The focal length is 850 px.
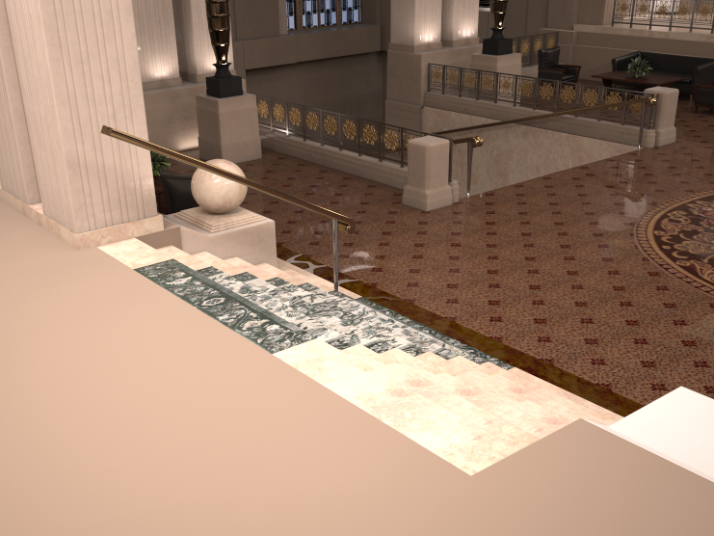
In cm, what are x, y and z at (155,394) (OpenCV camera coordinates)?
(-106, 67, 441)

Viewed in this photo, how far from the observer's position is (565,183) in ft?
38.0

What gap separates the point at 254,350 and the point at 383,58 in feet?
70.9

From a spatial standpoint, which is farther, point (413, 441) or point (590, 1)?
point (590, 1)

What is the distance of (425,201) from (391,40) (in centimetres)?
764

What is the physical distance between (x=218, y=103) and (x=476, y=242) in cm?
501

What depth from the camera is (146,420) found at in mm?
4161

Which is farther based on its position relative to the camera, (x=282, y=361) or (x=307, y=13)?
(x=307, y=13)

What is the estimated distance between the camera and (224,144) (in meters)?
12.8

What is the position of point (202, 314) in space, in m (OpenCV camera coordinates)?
(-0.98, 0.30, 5.37)

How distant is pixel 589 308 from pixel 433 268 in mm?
1685

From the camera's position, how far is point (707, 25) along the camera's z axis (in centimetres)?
1976

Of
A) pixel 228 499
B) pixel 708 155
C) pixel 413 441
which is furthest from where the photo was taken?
pixel 708 155

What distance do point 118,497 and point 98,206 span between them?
349 cm

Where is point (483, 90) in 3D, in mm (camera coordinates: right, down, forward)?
(2273, -3193, 15787)

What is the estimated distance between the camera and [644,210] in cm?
1043

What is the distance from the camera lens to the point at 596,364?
6.73 m

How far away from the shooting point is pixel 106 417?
13.8 ft

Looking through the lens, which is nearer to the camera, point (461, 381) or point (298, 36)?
point (461, 381)

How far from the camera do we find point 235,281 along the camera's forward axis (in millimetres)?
6275

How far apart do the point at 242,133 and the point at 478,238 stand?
15.9ft

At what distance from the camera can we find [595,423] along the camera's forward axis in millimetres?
4177

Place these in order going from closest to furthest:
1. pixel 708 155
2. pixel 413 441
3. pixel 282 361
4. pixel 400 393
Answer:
pixel 413 441
pixel 400 393
pixel 282 361
pixel 708 155
